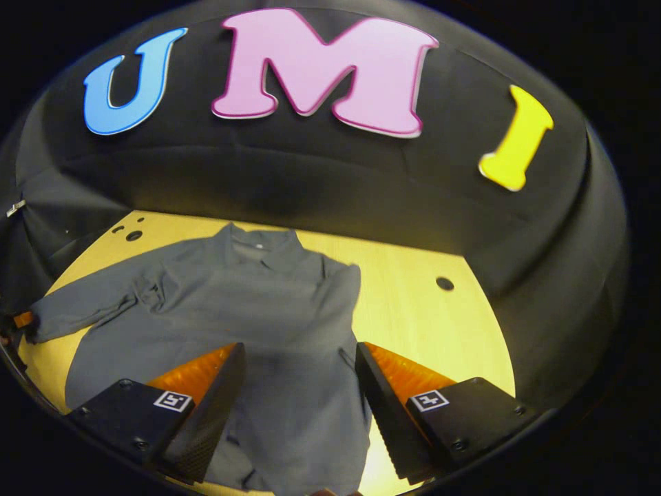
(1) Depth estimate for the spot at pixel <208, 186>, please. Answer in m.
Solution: 0.441 metres
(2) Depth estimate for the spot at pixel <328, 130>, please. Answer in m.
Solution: 0.338 metres
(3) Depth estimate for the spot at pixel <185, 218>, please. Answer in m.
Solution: 0.549 metres
